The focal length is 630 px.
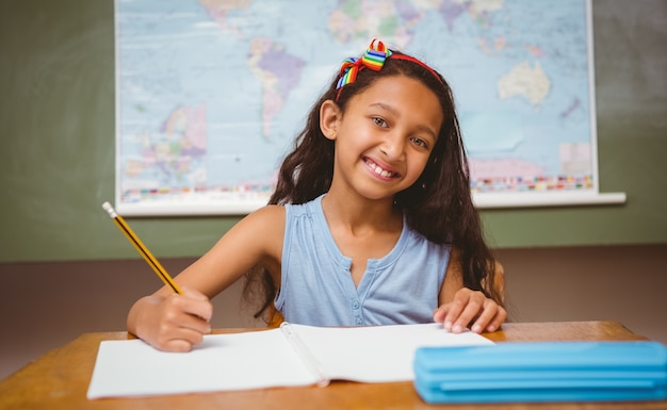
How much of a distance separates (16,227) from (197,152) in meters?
0.61

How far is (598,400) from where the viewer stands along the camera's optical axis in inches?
18.6

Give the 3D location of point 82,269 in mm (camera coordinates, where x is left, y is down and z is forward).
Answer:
(961, 249, 2404)

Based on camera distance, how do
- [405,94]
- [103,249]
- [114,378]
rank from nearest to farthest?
1. [114,378]
2. [405,94]
3. [103,249]

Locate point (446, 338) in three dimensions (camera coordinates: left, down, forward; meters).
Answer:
(-0.13, 0.15, 0.72)

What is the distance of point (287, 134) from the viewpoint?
2041mm

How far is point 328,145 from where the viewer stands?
138 centimetres

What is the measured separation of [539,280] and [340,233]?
1493 millimetres

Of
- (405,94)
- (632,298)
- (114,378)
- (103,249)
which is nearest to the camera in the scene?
(114,378)

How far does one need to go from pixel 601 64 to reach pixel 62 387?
1.98 meters

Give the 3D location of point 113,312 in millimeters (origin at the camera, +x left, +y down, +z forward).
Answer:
(844, 413, 2408)

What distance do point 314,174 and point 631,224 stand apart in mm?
1235

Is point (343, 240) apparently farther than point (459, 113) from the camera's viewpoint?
No

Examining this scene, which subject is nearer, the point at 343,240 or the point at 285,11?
the point at 343,240

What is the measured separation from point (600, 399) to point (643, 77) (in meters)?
1.87

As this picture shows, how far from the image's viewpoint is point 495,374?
18.4 inches

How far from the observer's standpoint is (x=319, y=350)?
64 cm

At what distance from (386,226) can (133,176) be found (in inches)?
41.7

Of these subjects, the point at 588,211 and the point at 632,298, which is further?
the point at 632,298

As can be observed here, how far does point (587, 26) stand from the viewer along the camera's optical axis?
6.73ft

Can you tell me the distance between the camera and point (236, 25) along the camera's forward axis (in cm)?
203

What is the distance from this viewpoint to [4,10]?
1.97 m

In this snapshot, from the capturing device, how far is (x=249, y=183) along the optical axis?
80.2 inches
